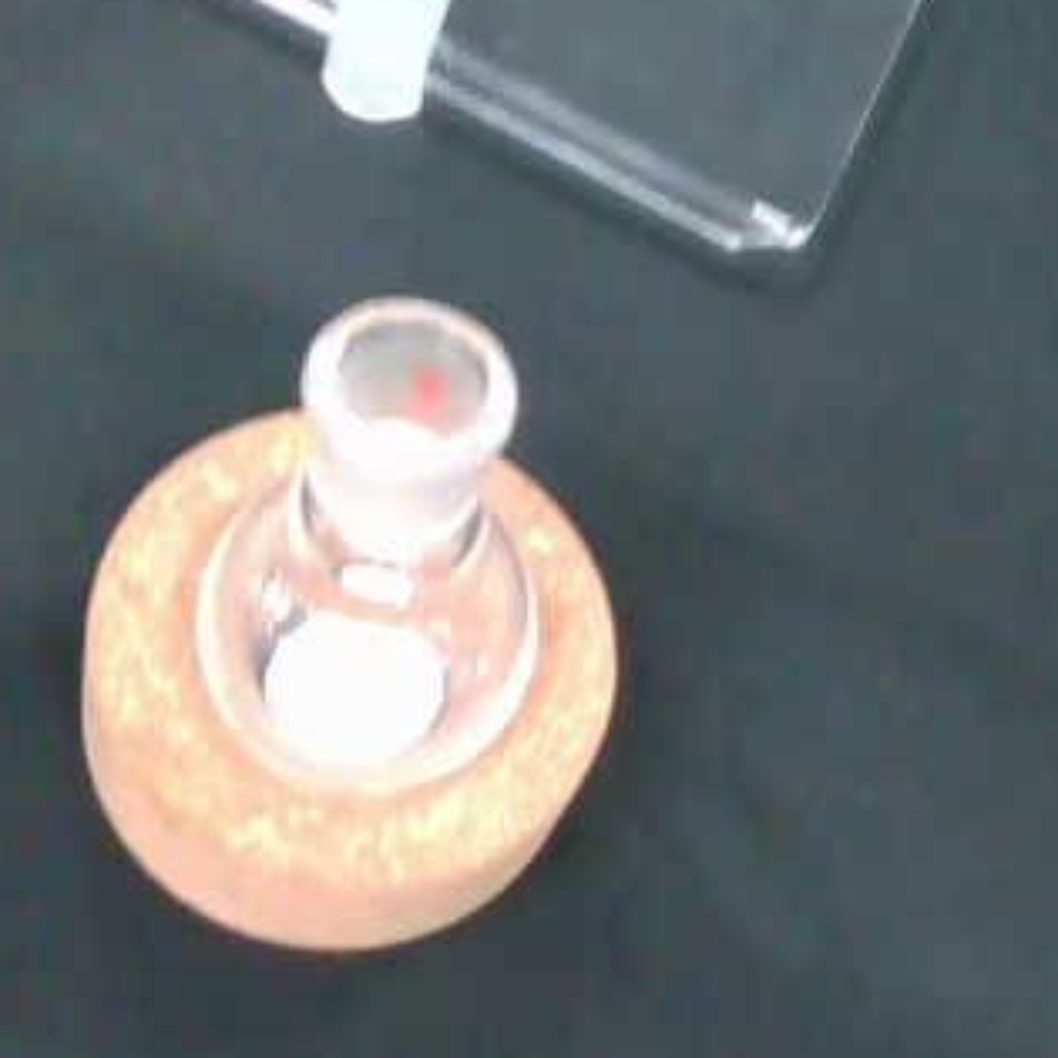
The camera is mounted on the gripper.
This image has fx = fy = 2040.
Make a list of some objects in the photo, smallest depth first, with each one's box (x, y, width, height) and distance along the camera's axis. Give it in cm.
- cork ring stand: [84, 413, 534, 538], 29.4 cm
- clear glass pear-shaped flask: [198, 299, 339, 494], 29.8 cm

